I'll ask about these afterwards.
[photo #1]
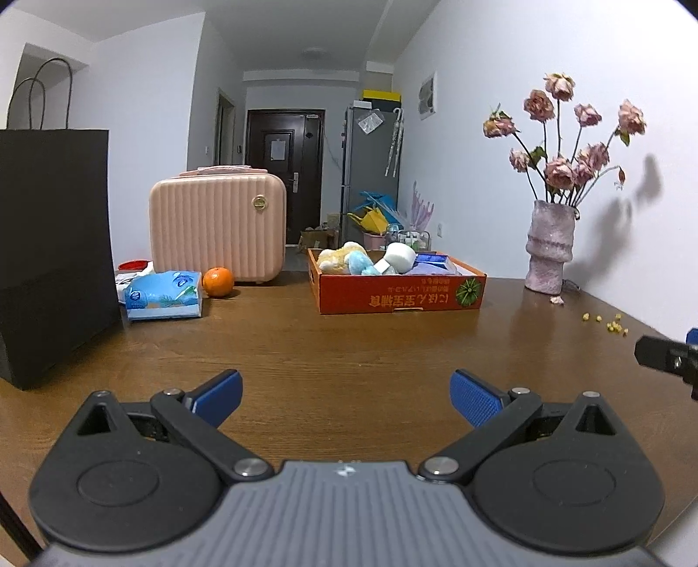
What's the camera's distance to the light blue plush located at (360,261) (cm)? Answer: 55.4 cm.
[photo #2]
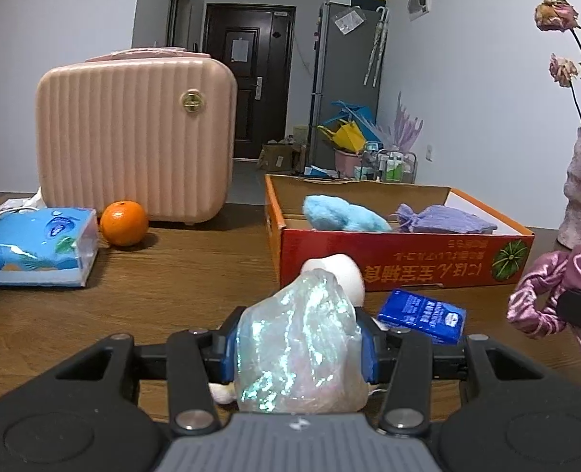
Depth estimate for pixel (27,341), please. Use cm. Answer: 23.6 cm.
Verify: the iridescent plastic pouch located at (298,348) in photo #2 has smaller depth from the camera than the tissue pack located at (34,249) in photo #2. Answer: Yes.
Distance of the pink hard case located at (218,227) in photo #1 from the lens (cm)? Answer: 62.5 cm.
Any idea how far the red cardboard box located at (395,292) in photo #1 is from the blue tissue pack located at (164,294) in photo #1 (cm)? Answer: 39.1 cm.
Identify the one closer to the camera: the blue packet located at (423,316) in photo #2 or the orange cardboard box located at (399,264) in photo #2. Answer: The blue packet.
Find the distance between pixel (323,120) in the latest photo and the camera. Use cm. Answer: 287.2 cm.
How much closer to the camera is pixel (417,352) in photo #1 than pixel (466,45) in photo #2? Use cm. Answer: 90.3 cm.
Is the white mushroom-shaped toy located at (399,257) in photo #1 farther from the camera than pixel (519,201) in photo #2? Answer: No.
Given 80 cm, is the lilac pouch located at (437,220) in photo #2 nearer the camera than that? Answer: Yes.
